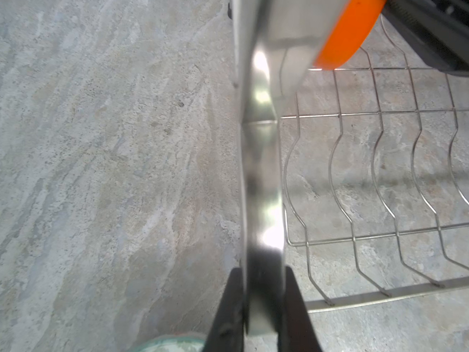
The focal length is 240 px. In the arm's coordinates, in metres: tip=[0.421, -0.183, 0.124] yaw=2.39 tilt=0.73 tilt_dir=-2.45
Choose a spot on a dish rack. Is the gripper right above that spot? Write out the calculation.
Dish rack: pixel (352, 238)
Where the gripper would land: (257, 282)
Error right in the image ~ 0.099 m
Error up in the image ~ 0.004 m
Image right, in the arm's axes = (cos(yaw), sin(yaw)) = (cos(2.39), sin(2.39)) = (-0.731, 0.683)
Image up, in the arm's axes = (-sin(yaw), cos(yaw)) = (-0.683, -0.731)
Move = error right * image right + error up * image up = 0.099 * (-0.731, 0.683) + 0.004 * (-0.683, -0.731) = (-0.075, 0.065) m
Target = tip + move = (0.421, -0.183) + (-0.075, 0.065) = (0.346, -0.118) m
Distance to move = sqrt((-0.075)**2 + 0.065**2) = 0.099 m
Lined up (within 0.02 m)? 0.099 >= 0.02, so no
